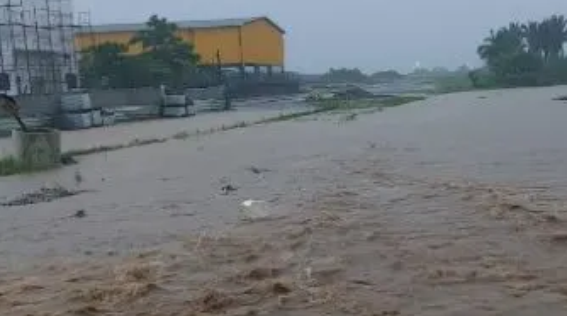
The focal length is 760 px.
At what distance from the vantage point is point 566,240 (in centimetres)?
710

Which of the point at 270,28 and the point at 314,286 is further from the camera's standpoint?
the point at 270,28

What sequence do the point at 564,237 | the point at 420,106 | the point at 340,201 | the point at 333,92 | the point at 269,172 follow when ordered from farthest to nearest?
the point at 333,92 → the point at 420,106 → the point at 269,172 → the point at 340,201 → the point at 564,237

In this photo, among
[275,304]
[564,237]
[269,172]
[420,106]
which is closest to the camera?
[275,304]

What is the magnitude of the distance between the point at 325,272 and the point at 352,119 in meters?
26.5

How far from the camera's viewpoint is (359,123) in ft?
99.7

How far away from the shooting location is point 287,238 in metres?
8.11

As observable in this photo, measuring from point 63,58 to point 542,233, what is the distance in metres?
44.5

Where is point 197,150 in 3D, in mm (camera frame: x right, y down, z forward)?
(-2299, -192, 21269)

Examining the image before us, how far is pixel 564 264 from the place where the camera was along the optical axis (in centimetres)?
621

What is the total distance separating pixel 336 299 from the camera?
5699 mm

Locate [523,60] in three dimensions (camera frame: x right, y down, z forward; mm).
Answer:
(24176, -9883, 75487)

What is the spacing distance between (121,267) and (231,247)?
3.70 ft

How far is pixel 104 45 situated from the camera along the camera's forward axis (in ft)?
153

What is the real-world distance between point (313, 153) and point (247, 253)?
11.5 metres

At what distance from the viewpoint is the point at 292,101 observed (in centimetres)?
5469

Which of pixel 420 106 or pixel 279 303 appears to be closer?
pixel 279 303

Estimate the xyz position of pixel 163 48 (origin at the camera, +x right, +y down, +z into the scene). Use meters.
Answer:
(-7.15, -6.60, 48.01)

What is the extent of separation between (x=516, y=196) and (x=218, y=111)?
37097mm

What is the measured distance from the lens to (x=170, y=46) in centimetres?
4806

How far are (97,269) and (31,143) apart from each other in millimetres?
10839

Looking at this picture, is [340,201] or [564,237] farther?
[340,201]

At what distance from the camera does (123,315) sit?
5757 mm
